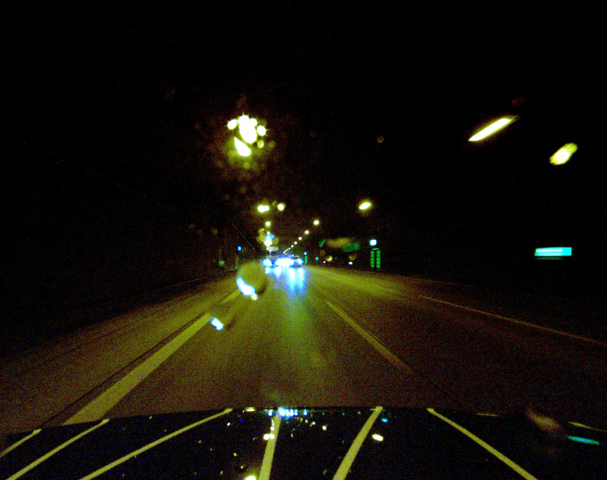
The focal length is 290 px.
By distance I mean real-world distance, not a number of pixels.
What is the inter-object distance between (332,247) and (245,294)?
41.3 m

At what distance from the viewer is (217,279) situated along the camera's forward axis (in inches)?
866

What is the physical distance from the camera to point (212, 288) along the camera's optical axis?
52.7ft

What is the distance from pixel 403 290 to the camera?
1346 cm

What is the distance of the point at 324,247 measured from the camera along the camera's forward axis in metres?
62.2

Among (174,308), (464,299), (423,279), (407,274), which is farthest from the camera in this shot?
(407,274)

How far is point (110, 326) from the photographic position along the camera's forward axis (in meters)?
7.16

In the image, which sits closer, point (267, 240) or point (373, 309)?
point (373, 309)

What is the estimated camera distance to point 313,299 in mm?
11250

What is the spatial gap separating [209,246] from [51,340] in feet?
59.6

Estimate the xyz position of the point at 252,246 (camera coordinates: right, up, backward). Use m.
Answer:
(-13.24, -1.74, -74.46)

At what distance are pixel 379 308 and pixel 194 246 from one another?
1382cm

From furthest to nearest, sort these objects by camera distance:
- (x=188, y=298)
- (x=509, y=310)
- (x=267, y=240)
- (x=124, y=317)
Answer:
(x=267, y=240), (x=188, y=298), (x=509, y=310), (x=124, y=317)

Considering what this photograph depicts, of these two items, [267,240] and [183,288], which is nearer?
[183,288]

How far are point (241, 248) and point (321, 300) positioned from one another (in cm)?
3285

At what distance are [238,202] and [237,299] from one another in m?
8.00

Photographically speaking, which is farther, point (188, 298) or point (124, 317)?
point (188, 298)

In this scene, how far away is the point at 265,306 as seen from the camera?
9.92 meters

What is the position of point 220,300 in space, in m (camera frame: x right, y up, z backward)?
(-3.39, -2.44, -11.50)

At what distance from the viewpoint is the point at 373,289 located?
1420 centimetres

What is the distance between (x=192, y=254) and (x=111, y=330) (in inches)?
483

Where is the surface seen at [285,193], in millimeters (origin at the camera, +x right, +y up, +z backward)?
(-1004, 2446, -15464)

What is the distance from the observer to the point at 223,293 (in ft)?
45.7
